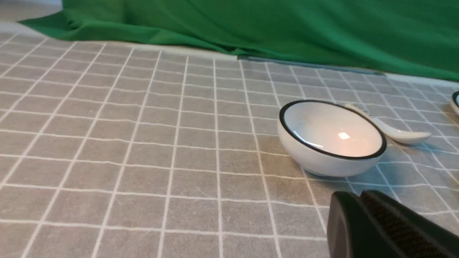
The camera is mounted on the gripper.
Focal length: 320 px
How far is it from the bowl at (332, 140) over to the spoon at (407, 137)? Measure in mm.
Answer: ~119 millimetres
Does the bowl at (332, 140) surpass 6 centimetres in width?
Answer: yes
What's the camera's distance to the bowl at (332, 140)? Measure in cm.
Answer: ~38 centimetres
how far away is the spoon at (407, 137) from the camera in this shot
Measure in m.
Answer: ~0.43 metres
